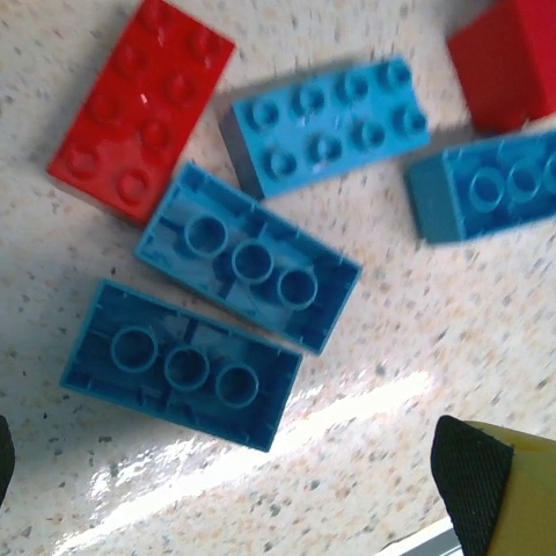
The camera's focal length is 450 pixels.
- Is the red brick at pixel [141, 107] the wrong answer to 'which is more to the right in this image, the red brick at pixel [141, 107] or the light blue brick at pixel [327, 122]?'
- yes
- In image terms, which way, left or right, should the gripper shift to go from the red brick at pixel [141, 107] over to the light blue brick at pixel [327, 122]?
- right
